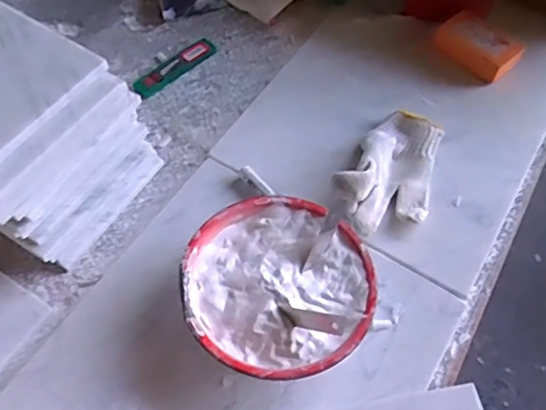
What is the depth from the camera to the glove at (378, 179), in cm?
59.7
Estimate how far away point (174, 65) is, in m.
0.697
